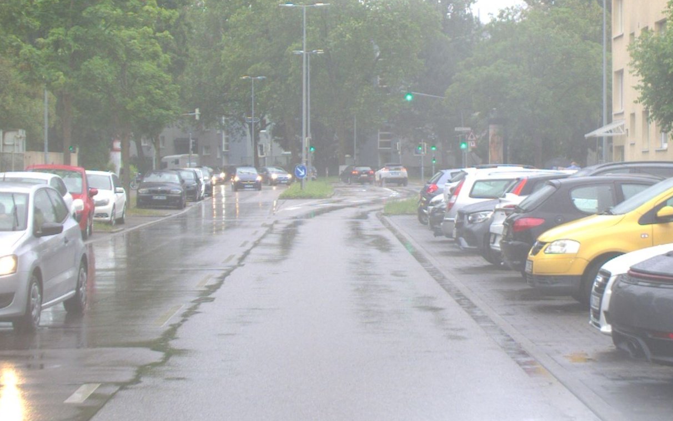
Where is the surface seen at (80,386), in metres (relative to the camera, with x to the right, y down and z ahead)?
(-1.77, 1.21, 13.23)

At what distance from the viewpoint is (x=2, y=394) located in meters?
17.4

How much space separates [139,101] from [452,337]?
143ft

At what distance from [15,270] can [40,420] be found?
620cm

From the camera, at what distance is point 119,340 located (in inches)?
655

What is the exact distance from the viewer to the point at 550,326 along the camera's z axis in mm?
18551

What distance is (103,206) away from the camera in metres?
40.9

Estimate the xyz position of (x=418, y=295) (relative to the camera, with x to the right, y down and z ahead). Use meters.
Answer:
(0.99, 1.01, 22.83)

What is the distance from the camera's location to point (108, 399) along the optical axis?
1256 centimetres

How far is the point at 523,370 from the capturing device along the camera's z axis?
14396 mm

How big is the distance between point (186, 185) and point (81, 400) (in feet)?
186

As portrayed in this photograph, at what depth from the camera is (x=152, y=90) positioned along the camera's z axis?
60607 mm

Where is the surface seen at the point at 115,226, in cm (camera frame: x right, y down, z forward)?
(-525, 37, 4529)

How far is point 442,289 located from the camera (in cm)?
2382

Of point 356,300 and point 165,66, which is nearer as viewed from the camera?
point 356,300

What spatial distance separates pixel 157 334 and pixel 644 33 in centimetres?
4784

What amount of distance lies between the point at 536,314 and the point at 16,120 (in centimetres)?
5961

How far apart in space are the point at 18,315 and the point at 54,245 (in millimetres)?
852

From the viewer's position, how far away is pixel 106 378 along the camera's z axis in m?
13.6
